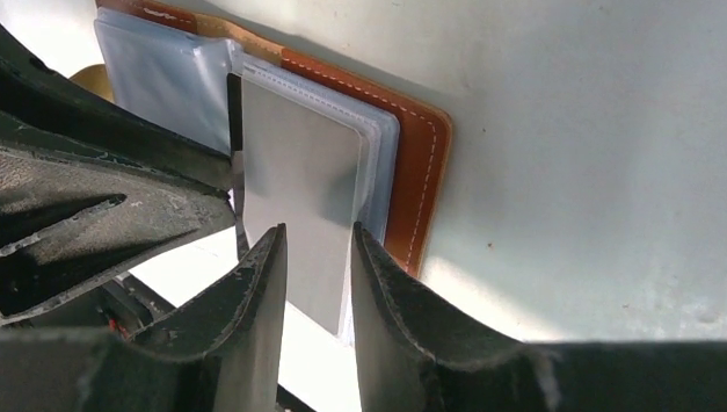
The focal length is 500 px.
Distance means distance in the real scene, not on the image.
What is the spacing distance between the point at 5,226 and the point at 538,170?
0.155 m

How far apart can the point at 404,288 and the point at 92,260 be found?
0.116 meters

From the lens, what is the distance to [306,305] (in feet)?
0.614

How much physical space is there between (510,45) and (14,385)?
0.102m

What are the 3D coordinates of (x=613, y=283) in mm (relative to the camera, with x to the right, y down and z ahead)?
(54, 17, 114)

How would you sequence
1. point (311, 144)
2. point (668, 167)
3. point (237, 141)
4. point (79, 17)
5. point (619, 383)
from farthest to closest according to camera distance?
point (79, 17)
point (237, 141)
point (311, 144)
point (668, 167)
point (619, 383)

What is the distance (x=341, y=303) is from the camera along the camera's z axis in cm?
17.2

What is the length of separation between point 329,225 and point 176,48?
0.080m

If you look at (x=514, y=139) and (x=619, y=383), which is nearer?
(x=619, y=383)

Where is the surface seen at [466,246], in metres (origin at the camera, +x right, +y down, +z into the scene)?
(0.027, 0.011, 0.138)

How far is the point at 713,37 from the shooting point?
3.28 inches

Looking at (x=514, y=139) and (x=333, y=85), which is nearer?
(x=514, y=139)

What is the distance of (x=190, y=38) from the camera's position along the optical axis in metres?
0.163

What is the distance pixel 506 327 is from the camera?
0.142 metres

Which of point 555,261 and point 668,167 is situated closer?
point 668,167

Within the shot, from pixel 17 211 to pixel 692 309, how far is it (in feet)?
0.587

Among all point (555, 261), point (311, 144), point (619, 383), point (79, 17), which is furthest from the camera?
point (79, 17)

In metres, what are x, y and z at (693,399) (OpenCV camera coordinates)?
(0.020, 0.012, 0.033)

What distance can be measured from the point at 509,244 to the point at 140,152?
0.415 ft

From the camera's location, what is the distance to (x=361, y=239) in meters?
0.132

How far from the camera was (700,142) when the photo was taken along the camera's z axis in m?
0.091

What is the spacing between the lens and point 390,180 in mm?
139

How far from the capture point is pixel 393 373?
2.76 inches
